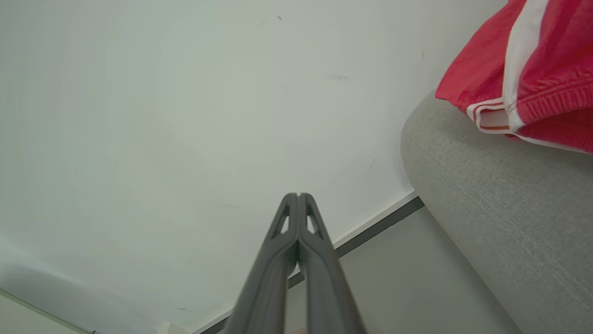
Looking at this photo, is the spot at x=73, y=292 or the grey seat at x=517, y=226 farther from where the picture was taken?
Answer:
the spot at x=73, y=292
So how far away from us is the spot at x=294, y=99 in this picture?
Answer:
55.9cm
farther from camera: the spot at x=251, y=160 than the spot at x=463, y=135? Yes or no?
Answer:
yes
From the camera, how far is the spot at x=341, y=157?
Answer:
62.4cm
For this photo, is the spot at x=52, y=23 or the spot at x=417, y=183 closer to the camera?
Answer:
the spot at x=417, y=183
